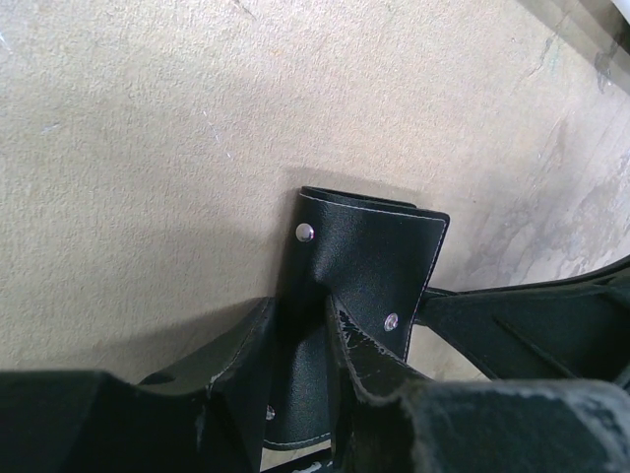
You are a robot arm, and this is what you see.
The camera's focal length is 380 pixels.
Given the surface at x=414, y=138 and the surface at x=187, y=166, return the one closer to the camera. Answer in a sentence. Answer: Looking at the surface at x=414, y=138 and the surface at x=187, y=166, what sits nearer the lens is the surface at x=187, y=166.
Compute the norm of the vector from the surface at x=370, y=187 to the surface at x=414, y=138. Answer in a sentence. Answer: The surface at x=414, y=138 lies at a distance from the surface at x=370, y=187 of about 3.2 cm.
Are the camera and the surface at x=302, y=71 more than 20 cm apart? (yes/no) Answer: no
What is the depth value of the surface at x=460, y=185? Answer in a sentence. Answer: The camera depth at the surface at x=460, y=185 is 20.3 cm.
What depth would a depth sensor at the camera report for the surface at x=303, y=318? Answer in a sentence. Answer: Relative to the camera, the surface at x=303, y=318 sits at a depth of 14.5 cm.
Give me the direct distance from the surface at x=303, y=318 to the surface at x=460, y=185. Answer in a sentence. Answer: The real-world distance between the surface at x=303, y=318 and the surface at x=460, y=185 is approximately 11.5 cm.
